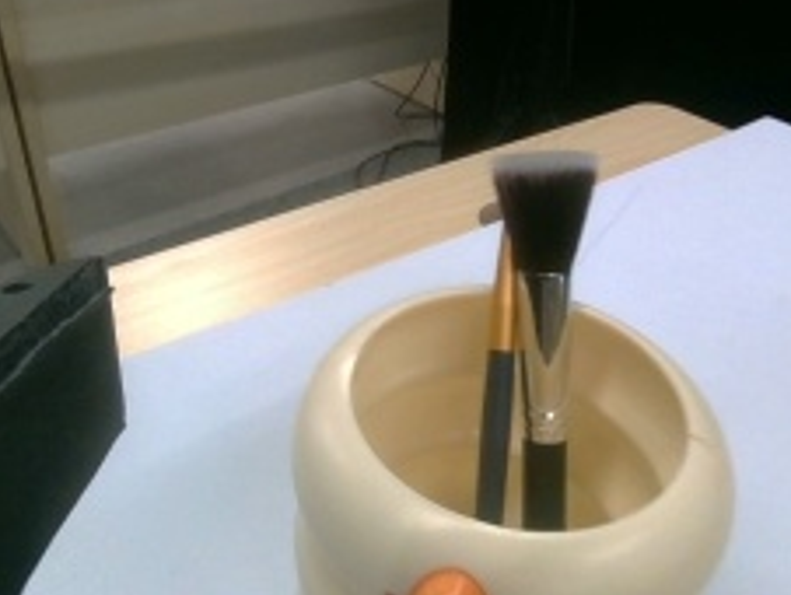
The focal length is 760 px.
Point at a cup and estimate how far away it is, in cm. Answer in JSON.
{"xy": [428, 582], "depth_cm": 14.0}
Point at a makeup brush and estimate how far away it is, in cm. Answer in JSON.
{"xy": [544, 180], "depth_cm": 18.7}
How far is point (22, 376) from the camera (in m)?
0.07
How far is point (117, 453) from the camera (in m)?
0.28
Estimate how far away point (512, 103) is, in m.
1.54
